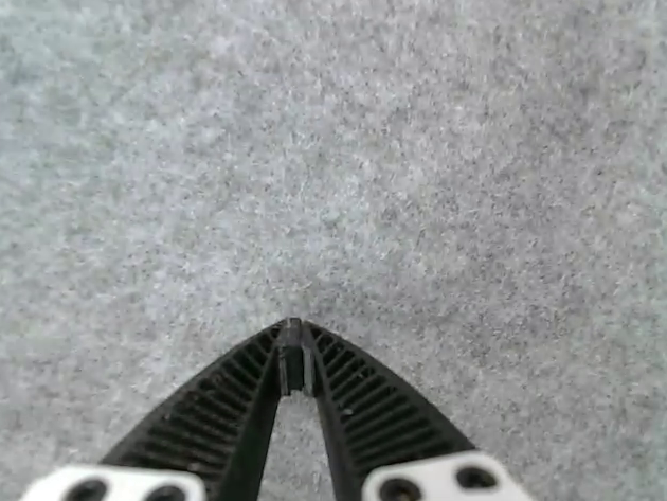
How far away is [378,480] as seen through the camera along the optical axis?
73mm

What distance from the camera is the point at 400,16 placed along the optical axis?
13.6cm

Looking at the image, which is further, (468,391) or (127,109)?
(468,391)

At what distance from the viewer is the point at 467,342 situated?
5.78 inches

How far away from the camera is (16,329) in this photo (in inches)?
5.01

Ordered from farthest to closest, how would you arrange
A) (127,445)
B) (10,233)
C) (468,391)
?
1. (468,391)
2. (10,233)
3. (127,445)

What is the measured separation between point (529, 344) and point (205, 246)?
101mm

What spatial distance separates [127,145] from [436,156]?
86 mm

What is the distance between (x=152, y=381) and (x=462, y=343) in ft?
0.295

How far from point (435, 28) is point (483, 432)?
0.120 meters

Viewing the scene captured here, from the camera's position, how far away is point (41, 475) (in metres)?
0.131

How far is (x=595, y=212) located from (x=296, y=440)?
11.3 cm

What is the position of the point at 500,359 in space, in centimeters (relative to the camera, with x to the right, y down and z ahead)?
(5.1, 3.3, 14.9)

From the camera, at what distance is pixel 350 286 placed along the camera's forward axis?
5.51 inches

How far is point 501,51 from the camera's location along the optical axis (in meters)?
0.142

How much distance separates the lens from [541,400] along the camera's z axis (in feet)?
0.499

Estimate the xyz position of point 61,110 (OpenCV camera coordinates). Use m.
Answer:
(-0.071, -0.037, 0.125)

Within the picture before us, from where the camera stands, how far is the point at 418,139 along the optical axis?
0.459ft

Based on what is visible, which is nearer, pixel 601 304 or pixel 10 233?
pixel 10 233

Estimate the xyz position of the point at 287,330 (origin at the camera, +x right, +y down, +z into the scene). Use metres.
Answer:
(-0.011, 0.020, 0.120)

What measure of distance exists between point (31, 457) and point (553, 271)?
158 millimetres

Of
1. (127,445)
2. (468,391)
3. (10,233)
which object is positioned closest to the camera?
(127,445)

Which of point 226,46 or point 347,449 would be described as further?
point 226,46
